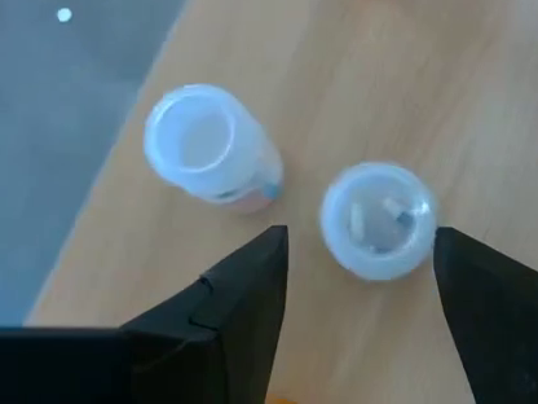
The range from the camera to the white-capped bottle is 17 centimetres.
